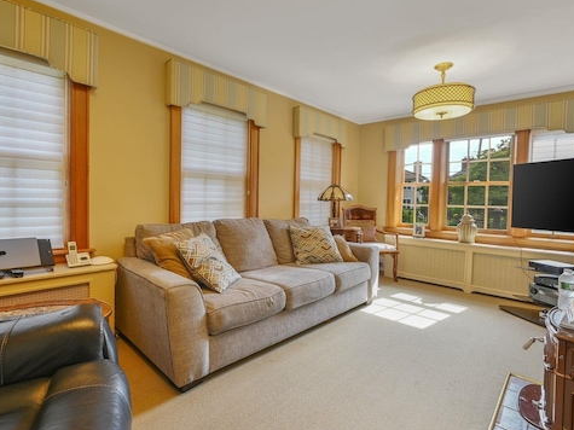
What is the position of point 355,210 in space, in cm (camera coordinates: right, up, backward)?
(105, 7, -499)

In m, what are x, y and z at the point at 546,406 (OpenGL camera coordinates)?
(1.14, -0.84, -1.50)

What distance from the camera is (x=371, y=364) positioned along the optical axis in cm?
228

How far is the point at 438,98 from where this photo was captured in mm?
2666

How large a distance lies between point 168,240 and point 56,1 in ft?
6.13

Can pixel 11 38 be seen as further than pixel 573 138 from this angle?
No

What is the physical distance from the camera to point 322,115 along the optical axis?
4.42m

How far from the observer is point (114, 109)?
2391mm

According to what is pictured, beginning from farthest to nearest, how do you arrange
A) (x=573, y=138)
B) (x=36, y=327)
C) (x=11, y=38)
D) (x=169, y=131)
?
(x=573, y=138)
(x=169, y=131)
(x=11, y=38)
(x=36, y=327)

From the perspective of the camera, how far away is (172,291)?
1.76m

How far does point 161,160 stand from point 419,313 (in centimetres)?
295

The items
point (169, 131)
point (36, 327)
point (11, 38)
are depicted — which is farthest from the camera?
point (169, 131)

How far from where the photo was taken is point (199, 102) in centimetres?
291

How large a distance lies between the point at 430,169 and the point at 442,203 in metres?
0.52

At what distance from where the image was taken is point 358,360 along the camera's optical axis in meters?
2.32

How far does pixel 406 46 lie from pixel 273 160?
70.6 inches

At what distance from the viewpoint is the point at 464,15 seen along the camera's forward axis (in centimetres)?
228

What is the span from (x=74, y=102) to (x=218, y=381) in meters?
2.22

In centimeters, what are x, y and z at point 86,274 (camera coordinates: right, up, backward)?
(-139, -41, -204)

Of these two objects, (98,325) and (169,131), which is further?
(169,131)

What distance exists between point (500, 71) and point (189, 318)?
3.69m

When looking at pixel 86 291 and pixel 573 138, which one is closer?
pixel 86 291

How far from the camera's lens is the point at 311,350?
7.94 feet
